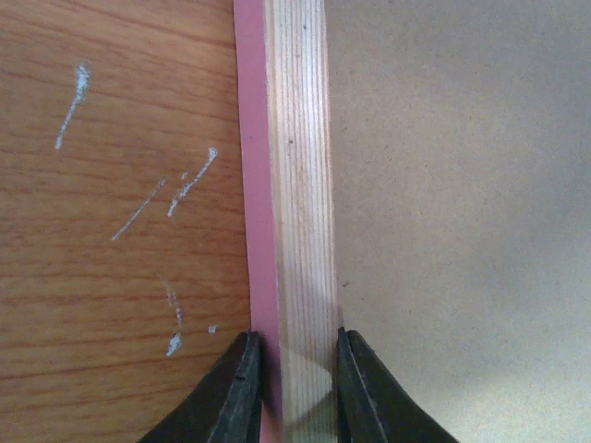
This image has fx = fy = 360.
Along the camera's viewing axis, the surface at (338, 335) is 8.6 cm out.
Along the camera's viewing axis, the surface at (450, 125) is 12.3 cm out.
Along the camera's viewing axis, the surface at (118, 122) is 8.2 cm out.
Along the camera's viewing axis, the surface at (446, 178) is 12.3 cm out.
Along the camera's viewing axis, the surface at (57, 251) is 7.7 cm out.
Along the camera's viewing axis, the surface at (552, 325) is 15.7 cm out.
